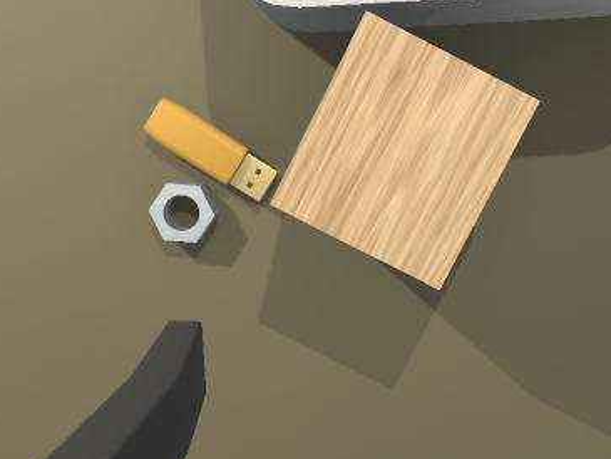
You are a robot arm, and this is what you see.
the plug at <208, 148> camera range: 28.1 cm
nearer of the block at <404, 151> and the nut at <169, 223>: The block
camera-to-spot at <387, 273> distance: 29.3 cm
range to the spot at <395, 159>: 22.0 cm
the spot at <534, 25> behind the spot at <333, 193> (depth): 5.6 cm
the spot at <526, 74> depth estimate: 28.1 cm
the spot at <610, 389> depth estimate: 29.4 cm
